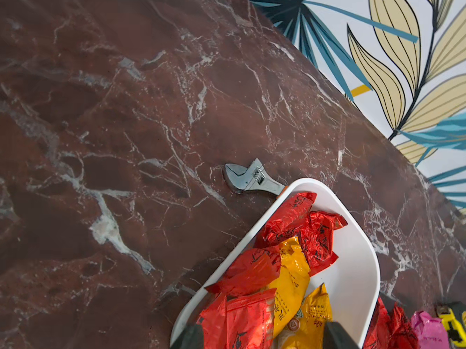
If this photo were cut into a left photo and a right photo, which one, right or left, would the orange-yellow sachet @ x=305, y=339 mostly be missing from?
Left
Sorting the image centre and the orange-yellow sachet @ x=305, y=339 by x ascending, which comes first, the centre or the object?
The centre
